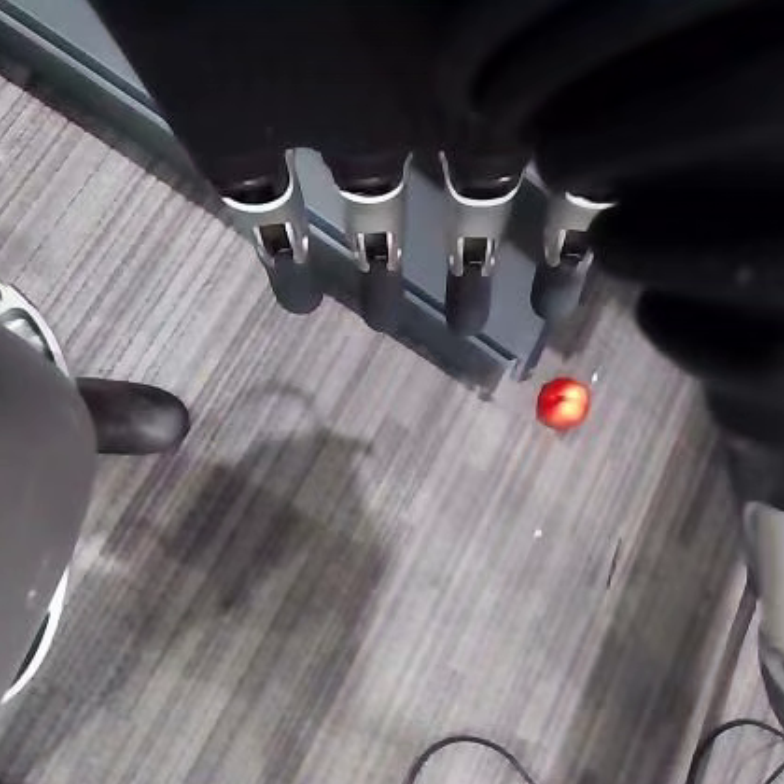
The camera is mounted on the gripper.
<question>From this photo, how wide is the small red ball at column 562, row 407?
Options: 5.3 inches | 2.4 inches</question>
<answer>2.4 inches</answer>
